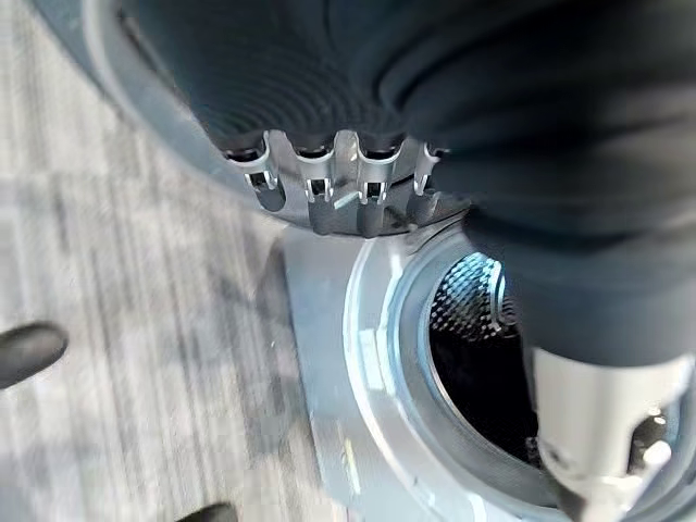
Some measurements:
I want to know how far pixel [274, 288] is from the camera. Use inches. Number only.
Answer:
24.3
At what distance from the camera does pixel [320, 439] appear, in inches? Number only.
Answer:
21.8
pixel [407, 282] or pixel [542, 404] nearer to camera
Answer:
pixel [542, 404]
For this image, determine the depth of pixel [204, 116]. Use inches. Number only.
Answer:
3.3
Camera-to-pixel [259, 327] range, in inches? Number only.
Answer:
23.2
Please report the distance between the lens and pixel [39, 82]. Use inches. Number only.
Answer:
17.5
